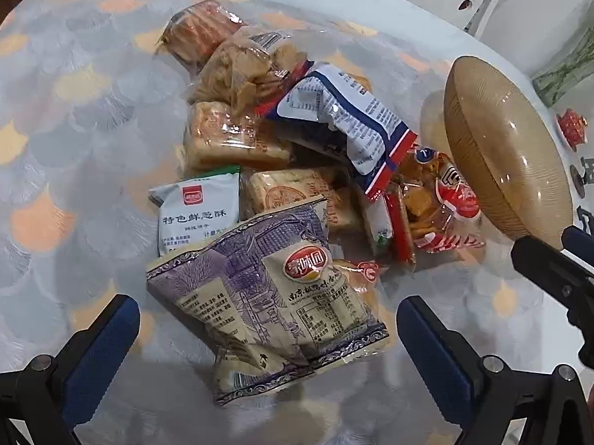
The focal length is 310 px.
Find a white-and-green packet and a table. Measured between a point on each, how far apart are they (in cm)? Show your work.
White-and-green packet: pixel (199, 215), depth: about 19.4 cm
Table: pixel (19, 135), depth: about 19.5 cm
Gap across the image: about 18.1 cm
Depth gap = 19.5 - 19.4 = 0.1 cm
Total distance = sqrt(gap across the image^2 + depth gap^2) = sqrt(18.1^2 + 0.1^2) = 18.1 cm
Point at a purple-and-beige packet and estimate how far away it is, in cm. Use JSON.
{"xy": [269, 305], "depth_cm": 15.3}
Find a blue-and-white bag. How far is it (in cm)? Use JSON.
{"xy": [345, 120], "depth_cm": 18.5}
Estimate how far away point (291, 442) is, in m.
0.170
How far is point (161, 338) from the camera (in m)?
0.178
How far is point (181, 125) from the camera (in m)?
0.236
